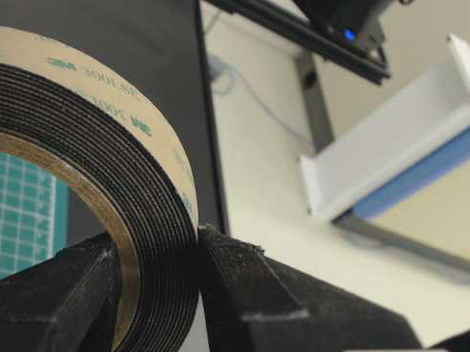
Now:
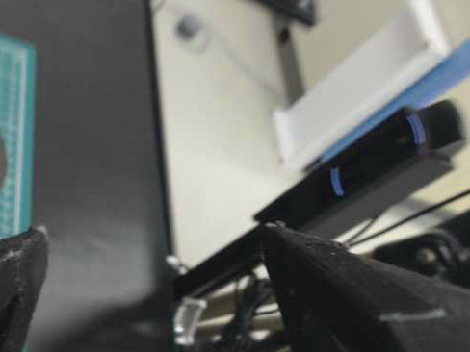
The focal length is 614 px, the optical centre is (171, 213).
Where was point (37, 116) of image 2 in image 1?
[70, 198]
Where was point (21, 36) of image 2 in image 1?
hidden
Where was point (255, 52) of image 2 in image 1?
[281, 95]
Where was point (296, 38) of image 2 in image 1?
[323, 83]
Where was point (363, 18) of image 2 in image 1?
[397, 62]
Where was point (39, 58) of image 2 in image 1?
hidden
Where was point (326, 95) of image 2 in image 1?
[359, 143]
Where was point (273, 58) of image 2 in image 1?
[299, 101]
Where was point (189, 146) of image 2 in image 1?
hidden
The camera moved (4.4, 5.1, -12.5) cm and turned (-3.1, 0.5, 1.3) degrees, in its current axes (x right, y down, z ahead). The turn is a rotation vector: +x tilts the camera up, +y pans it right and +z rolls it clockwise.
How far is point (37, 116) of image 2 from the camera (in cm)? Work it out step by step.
Same point in image 1: (70, 198)
Lens distortion: small
Without the rotation = (70, 198) rotated by (3.1, -0.5, -1.3) degrees = (64, 167)
Disparity in y = 167 - 116 = 51 px
Pixels from centre = 167 - 213 = -46 px
Depth = (focal length * move down - pixels from centre * move ahead) / disparity = (614 * 5.1 - (-46) * (-12.5)) / 51 = (3131.4 - 575) / 51 = 2556.4 / 51 = 50.1 cm
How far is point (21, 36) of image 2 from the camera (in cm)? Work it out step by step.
Same point in image 1: hidden, so can't triangulate
Estimated depth ~ 53.9 cm
